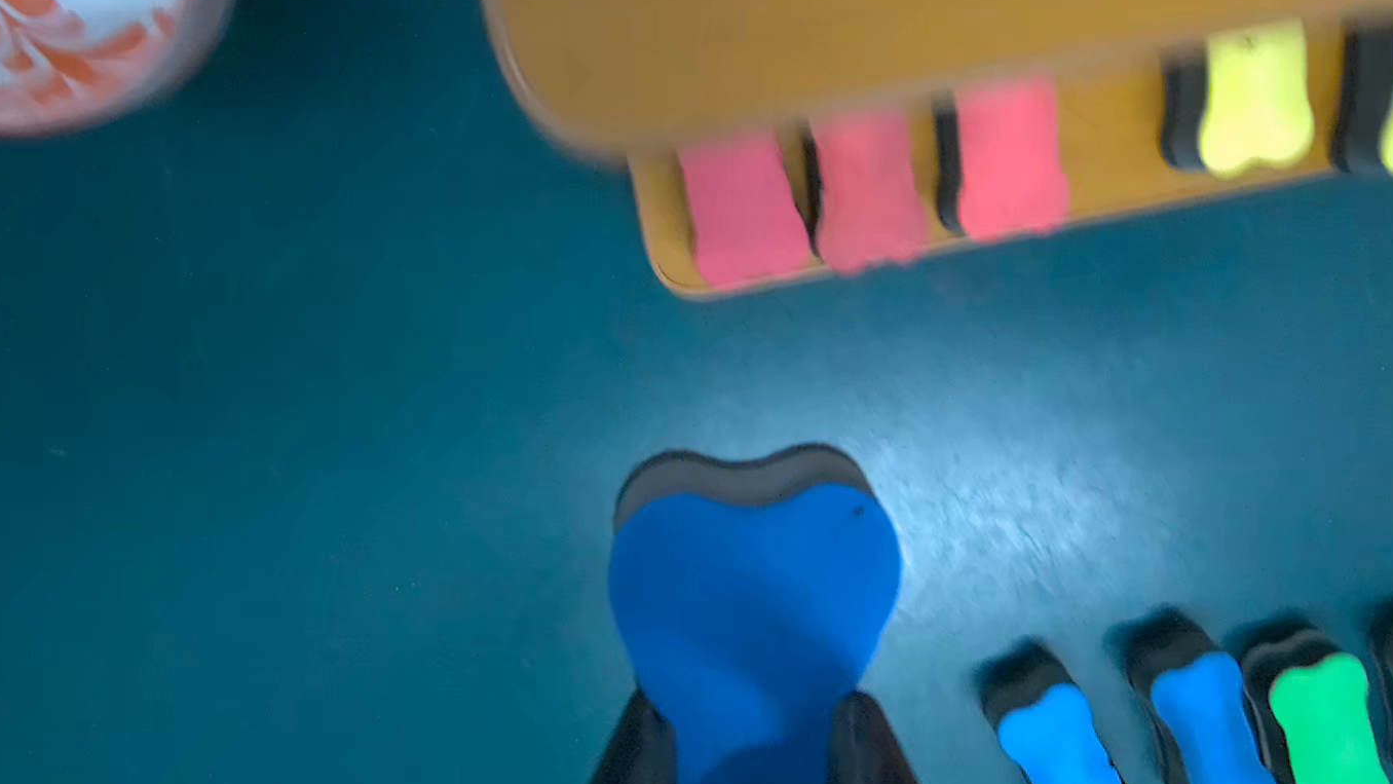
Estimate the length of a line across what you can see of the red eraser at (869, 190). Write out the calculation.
Real size ~ 3.1 cm
Opposite edges: (818, 200), (914, 182)
Size in the image = sqrt((914 - 818)**2 + (200 - 182)**2) = 98 px
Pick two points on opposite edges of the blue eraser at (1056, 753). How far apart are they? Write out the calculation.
Real size ~ 3.2 cm
Opposite edges: (1022, 772), (1096, 733)
Size in the image = sqrt((1096 - 1022)**2 + (772 - 733)**2) = 84 px
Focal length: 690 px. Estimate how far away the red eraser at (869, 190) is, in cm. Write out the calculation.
Distance = focal length * real size / size in the image = 690 * 3.1 / 98 = 21.8 cm
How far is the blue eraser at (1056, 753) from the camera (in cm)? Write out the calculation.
Distance = focal length * real size / size in the image = 690 * 3.2 / 84 = 26.3 cm
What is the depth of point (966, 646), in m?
0.282
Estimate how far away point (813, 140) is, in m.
0.212
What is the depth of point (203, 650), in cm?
26.8
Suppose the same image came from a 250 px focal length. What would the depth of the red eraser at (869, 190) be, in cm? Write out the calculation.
Distance = focal length * real size / size in the image = 250 * 3.1 / 98 = 7.9 cm
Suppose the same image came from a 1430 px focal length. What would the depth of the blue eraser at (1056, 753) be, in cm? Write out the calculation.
Distance = focal length * real size / size in the image = 1430 * 3.2 / 84 = 54.5 cm
